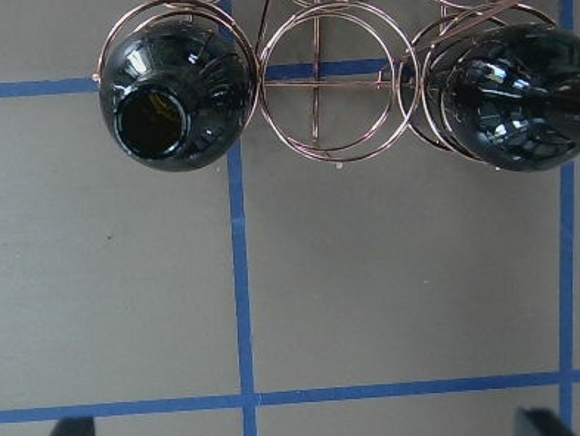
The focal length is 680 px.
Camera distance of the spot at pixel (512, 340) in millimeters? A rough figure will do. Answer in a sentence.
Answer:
The spot at pixel (512, 340) appears at a camera distance of 521 mm.
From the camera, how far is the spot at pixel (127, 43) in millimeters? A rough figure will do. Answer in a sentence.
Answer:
The spot at pixel (127, 43) has a depth from the camera of 304 mm.
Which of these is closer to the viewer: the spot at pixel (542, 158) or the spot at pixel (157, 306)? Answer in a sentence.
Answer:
Of the spot at pixel (542, 158) and the spot at pixel (157, 306), the camera is closer to the spot at pixel (542, 158).
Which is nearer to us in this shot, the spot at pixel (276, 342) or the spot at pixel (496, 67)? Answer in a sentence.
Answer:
Between the spot at pixel (276, 342) and the spot at pixel (496, 67), the one that comes first in depth is the spot at pixel (496, 67).
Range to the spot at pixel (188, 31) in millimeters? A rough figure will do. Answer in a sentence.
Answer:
From the lens, the spot at pixel (188, 31) is about 305 mm away.
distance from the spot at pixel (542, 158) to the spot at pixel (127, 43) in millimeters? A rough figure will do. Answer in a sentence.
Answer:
distance from the spot at pixel (542, 158) to the spot at pixel (127, 43) is roughly 197 mm
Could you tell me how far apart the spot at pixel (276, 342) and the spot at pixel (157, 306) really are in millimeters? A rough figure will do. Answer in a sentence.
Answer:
The vector from the spot at pixel (276, 342) to the spot at pixel (157, 306) has a length of 91 mm.
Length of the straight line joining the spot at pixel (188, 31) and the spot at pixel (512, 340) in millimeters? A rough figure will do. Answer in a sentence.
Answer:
The distance from the spot at pixel (188, 31) to the spot at pixel (512, 340) is 349 mm.
